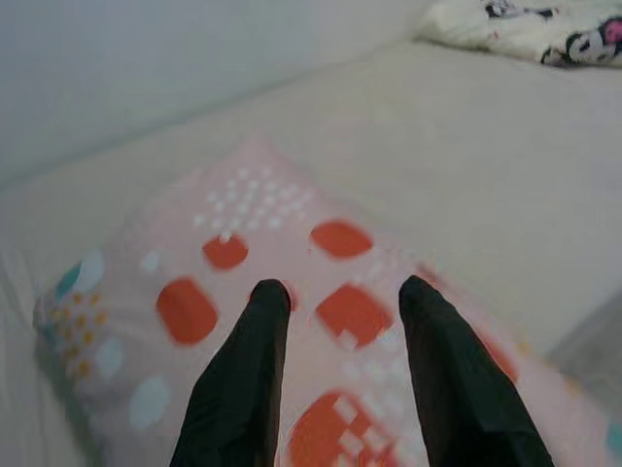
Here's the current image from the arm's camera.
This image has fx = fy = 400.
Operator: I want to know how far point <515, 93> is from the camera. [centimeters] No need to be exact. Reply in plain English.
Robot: It's roughly 87 cm from the lens.
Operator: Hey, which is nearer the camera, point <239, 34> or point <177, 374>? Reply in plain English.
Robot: I'd say point <177, 374>.
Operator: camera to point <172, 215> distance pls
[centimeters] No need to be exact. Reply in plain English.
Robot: Somewhere near 43 cm.
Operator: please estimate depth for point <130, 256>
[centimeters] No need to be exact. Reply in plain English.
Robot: I'd say 41 cm.
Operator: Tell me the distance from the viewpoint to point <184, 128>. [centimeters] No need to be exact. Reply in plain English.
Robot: Roughly 88 cm.
